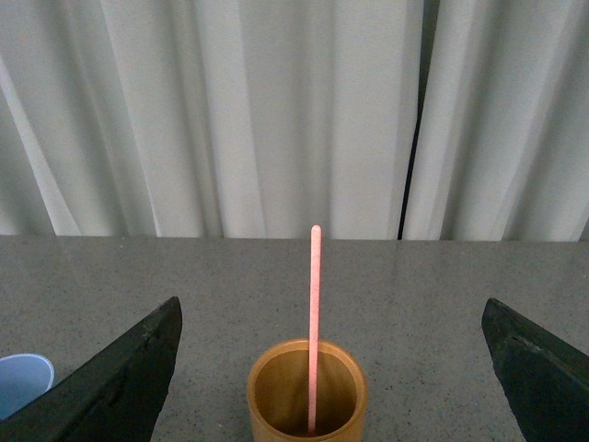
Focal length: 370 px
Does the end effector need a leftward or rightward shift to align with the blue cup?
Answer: That's left.
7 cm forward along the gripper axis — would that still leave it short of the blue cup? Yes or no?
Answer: Yes.
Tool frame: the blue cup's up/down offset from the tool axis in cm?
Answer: Moving 18 cm down aligns it.
